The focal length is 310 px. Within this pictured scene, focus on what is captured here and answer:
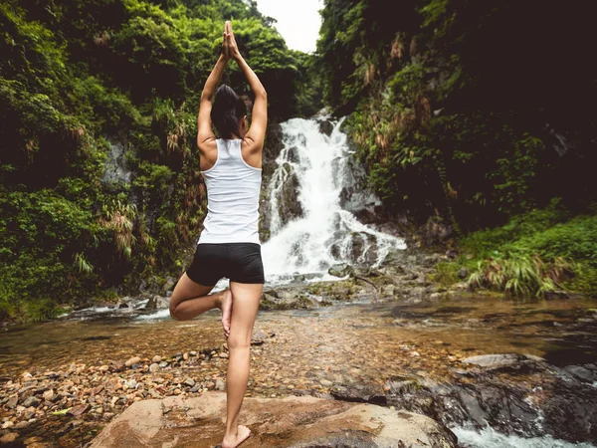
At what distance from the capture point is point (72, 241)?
7227 mm

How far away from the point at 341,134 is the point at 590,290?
14455 mm

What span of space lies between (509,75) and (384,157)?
500 cm

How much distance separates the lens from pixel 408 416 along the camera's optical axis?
1.77 meters

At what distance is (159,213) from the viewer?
34.4 feet

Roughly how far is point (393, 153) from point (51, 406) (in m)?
12.9

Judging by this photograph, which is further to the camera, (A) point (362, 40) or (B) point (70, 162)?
(A) point (362, 40)

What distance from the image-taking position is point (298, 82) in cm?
2094

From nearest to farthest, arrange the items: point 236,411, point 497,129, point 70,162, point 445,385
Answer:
point 236,411, point 445,385, point 70,162, point 497,129

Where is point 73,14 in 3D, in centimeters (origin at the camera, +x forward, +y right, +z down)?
(1018, -731, -680)

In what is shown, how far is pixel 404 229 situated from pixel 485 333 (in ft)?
29.4

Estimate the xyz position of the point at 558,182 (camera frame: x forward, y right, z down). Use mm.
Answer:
(8711, 7227, -1147)

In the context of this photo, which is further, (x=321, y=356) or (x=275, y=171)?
(x=275, y=171)

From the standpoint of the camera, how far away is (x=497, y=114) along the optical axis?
10234 mm

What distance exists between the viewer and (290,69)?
19406 mm

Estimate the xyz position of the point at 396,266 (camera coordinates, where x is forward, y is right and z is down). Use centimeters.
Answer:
(996, 311, 134)

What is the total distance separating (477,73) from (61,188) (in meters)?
12.9

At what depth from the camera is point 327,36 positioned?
20.2 meters

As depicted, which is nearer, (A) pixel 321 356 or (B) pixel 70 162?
(A) pixel 321 356

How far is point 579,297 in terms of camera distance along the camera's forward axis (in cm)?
589

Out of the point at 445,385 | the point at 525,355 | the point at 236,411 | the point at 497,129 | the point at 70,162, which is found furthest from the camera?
the point at 497,129

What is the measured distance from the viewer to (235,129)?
5.82ft

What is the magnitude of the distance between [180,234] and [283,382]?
31.3 feet
